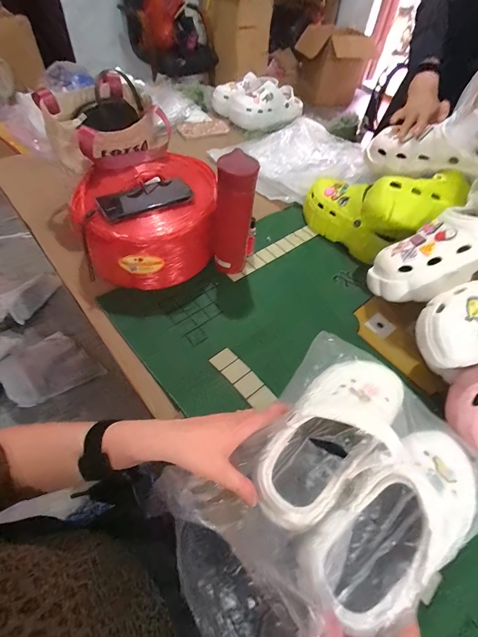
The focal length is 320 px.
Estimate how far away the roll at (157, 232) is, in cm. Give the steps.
Edges: (69, 209), (215, 209)
True span: about 28.9 cm
Apparent span = 215 - 69 = 146 px
Depth = focal length * true span / apparent span = 320 * 28.9 / 146 = 63.3 cm
